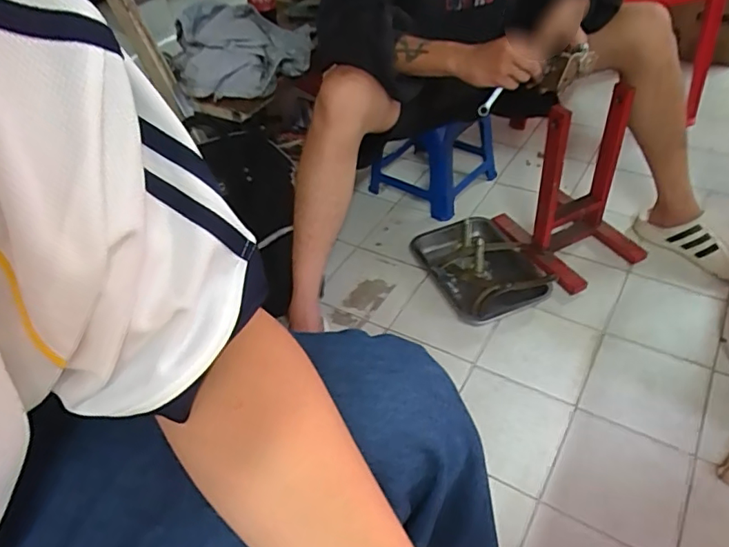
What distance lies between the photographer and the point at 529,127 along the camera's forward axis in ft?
5.123

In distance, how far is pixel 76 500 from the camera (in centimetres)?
38.6

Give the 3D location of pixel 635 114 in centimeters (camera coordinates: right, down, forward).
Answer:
(51.4, -30.2, 103.0)

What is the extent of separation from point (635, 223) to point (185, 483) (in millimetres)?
1146

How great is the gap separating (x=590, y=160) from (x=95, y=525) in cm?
143.2

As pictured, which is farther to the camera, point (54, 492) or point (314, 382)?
point (54, 492)

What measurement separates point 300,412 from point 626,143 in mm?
1316

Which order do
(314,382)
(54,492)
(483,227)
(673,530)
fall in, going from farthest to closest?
1. (483,227)
2. (673,530)
3. (54,492)
4. (314,382)

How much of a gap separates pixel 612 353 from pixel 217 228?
37.22 inches

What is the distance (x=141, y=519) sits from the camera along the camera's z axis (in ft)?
1.265

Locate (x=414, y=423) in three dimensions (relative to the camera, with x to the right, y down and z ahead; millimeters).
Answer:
(36, 106, 389)

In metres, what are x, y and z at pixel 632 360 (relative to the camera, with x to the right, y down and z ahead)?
(0.509, 0.165, 1.033)

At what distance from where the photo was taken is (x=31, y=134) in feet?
0.668

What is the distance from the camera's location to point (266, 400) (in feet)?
1.072

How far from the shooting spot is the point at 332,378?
39.2cm

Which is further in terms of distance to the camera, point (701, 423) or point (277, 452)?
point (701, 423)

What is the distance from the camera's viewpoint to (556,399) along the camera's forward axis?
0.995m

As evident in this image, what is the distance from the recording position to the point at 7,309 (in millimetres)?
247

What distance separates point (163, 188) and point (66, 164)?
7.5 centimetres

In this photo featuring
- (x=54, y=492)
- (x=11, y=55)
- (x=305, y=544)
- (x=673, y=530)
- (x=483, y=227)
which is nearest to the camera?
(x=11, y=55)

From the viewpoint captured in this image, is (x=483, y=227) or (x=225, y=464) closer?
(x=225, y=464)

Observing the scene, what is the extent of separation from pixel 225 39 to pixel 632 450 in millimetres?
991

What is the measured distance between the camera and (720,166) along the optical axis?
136.2cm
